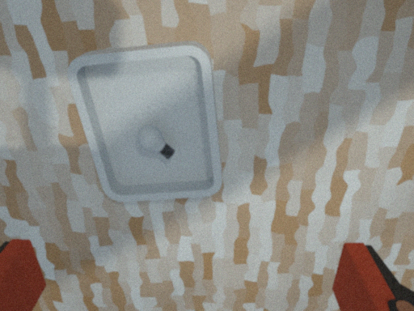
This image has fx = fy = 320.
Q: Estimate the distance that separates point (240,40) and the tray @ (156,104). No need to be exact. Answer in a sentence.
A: Measured in 3D, the distance from point (240,40) to the tray @ (156,104) is 92 mm.
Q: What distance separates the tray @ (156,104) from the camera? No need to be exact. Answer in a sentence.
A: From the lens, the tray @ (156,104) is about 295 mm away.
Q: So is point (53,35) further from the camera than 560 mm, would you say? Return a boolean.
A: false
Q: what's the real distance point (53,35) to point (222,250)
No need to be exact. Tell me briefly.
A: Straight-line distance, point (53,35) to point (222,250): 284 mm.
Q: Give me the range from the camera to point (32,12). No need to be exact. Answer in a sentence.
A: Seen from the camera, point (32,12) lies at a depth of 264 mm.
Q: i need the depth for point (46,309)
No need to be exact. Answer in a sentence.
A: Point (46,309) lies at roughly 452 mm from the camera.
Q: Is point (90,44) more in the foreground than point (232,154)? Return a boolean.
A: true
